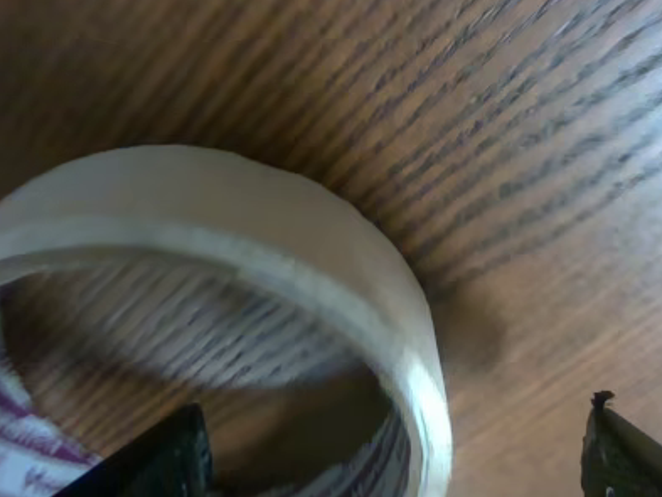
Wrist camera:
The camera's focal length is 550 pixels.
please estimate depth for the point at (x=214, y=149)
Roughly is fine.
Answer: 4 in
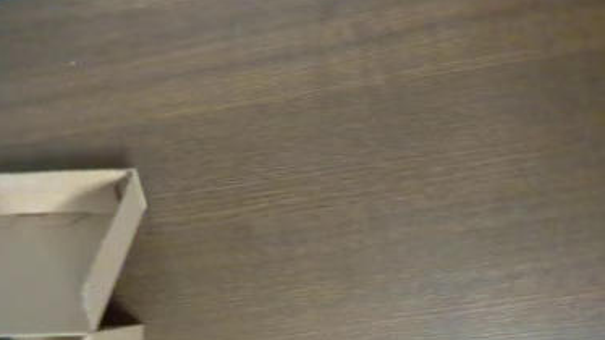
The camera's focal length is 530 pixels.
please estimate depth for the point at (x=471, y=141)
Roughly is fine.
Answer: 18 in
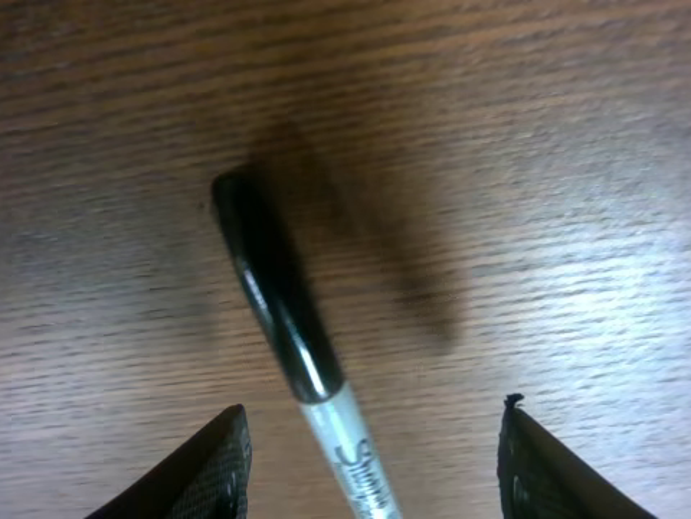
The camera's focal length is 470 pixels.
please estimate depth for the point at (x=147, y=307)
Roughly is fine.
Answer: 4 in
